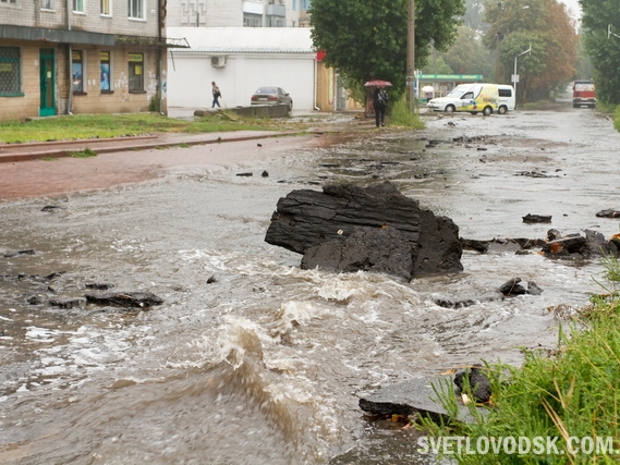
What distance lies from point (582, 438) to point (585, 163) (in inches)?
756

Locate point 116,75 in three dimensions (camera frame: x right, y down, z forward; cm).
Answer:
(-855, -691, 4263)

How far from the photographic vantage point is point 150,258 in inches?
365

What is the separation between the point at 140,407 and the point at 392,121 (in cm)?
3596

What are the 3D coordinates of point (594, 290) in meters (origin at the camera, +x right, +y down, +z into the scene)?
(2.34, 0.48, 7.96)

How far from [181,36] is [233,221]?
5573 centimetres

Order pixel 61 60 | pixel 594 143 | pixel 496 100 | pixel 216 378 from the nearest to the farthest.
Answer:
pixel 216 378
pixel 594 143
pixel 61 60
pixel 496 100

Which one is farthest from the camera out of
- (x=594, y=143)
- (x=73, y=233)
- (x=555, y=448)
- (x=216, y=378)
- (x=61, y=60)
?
(x=61, y=60)

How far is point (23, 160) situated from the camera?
1976 cm

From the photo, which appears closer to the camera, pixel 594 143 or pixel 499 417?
pixel 499 417

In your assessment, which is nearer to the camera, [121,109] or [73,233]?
[73,233]

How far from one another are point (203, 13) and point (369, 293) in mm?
75130

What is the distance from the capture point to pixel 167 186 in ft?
51.0

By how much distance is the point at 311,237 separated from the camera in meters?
9.20

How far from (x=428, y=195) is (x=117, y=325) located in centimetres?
871

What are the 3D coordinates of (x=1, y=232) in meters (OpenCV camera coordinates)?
(-3.39, 0.00, 10.65)

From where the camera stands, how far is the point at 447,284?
8269 mm

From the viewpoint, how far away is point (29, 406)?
506cm

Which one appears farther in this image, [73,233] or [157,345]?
[73,233]

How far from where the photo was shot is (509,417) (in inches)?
155

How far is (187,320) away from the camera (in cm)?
691

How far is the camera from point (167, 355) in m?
6.00

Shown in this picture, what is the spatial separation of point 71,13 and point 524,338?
35.1 meters
